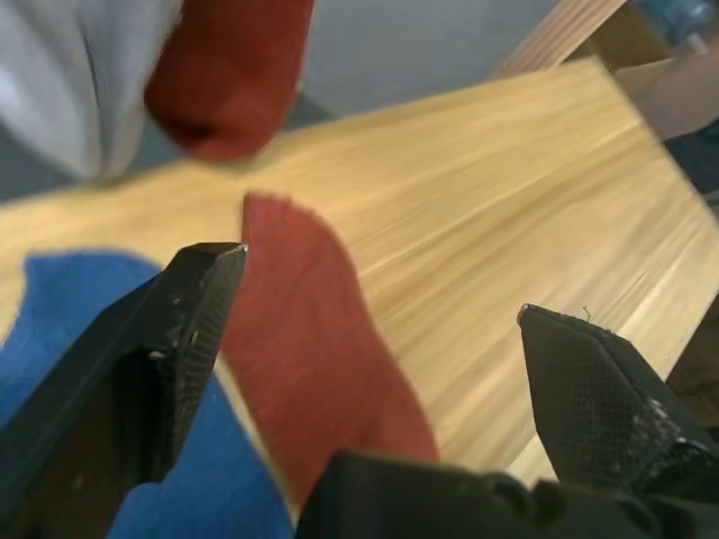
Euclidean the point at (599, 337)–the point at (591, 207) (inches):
14.6
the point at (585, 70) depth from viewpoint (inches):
20.8
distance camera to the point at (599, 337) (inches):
3.2
